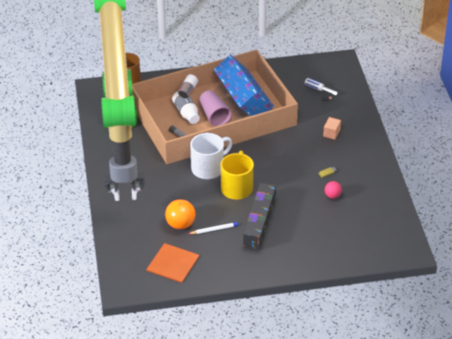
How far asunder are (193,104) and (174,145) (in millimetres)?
185

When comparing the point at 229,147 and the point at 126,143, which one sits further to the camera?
the point at 229,147

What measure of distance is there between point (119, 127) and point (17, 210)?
131.7cm

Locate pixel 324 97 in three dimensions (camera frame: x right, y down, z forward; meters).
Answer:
(0.272, -0.198, 3.563)

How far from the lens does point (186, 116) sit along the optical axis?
3484 mm

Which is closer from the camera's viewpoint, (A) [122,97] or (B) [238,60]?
(A) [122,97]

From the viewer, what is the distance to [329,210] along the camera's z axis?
10.676 ft

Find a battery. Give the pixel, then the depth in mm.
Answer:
(188, 86), 3488 mm

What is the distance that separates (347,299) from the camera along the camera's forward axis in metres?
3.945

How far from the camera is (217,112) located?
138.39 inches

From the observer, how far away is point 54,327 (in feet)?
12.713

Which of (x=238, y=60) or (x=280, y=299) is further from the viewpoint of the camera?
(x=280, y=299)

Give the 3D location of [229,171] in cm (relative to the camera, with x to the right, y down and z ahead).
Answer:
(0.8, 0.5, 332.0)

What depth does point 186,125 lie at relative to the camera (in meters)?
3.493

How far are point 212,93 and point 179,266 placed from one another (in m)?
0.592

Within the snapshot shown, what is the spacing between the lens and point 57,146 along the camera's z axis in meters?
4.465

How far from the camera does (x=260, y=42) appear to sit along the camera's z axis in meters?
4.883

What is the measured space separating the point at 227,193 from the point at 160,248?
242mm
